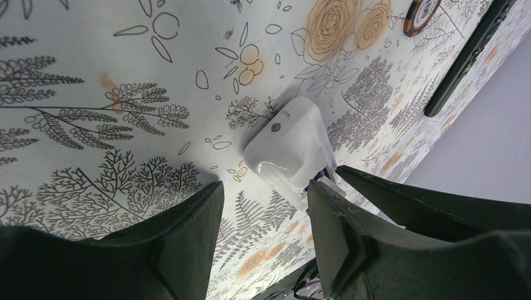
For the fingers to line up with the black remote, the hand should shift 25.1 centimetres to the right.
The remaining forward travel before the fingers are even with the black remote is 22.1 centimetres.
